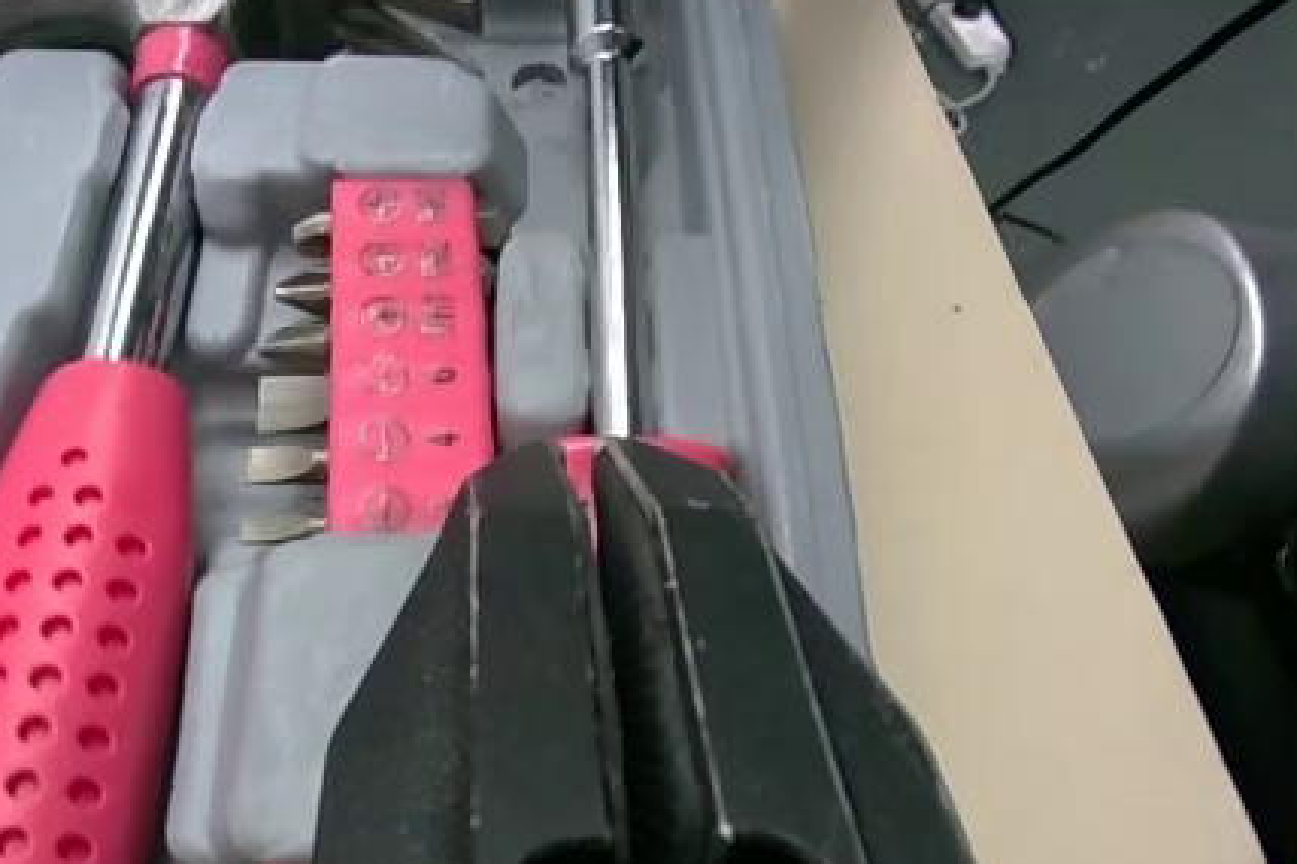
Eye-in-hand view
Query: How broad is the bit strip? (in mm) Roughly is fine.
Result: That'd be about 16 millimeters.
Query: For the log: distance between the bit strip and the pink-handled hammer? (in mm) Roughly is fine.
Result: That's roughly 50 millimeters.
